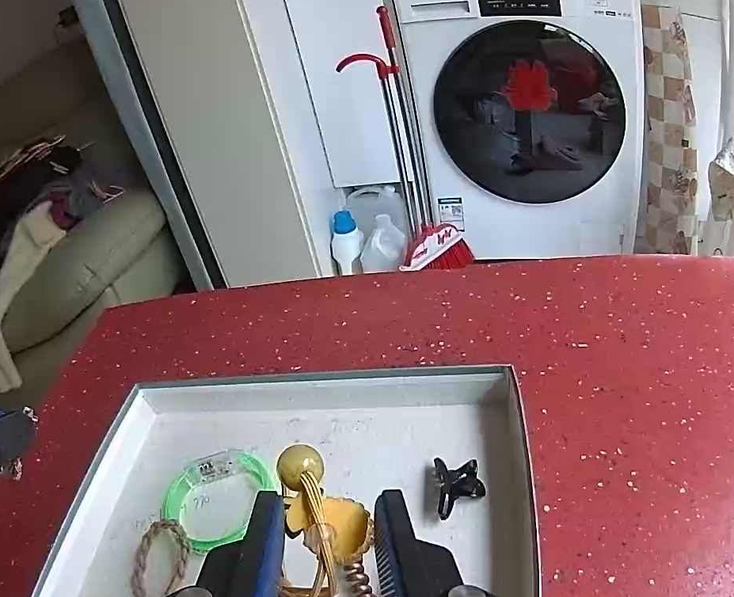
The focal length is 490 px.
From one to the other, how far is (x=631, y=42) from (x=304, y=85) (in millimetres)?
836

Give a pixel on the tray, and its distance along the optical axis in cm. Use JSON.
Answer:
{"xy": [525, 477], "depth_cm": 24.1}

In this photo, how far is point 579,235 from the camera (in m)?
1.282

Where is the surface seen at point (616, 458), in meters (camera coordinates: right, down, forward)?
(0.161, 0.094, 0.270)

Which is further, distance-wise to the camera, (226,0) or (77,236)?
(77,236)

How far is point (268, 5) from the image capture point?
97.8cm

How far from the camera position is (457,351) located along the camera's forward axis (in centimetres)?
37.6

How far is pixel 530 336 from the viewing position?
1.229 ft

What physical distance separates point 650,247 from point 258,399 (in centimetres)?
132.7

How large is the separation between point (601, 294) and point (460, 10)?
892mm

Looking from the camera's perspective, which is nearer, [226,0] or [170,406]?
[170,406]

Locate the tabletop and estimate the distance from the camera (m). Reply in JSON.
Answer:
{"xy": [695, 446], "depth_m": 0.261}

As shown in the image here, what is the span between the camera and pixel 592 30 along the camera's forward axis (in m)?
0.948

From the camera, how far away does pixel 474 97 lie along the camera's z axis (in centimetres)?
111.3

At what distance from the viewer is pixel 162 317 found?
50.4 centimetres

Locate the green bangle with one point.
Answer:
(211,502)

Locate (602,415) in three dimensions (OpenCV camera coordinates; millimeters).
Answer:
(163, 73, 299)

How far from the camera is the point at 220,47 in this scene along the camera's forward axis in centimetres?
86.6

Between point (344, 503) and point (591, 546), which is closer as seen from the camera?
point (344, 503)

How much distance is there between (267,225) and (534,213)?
0.703 m
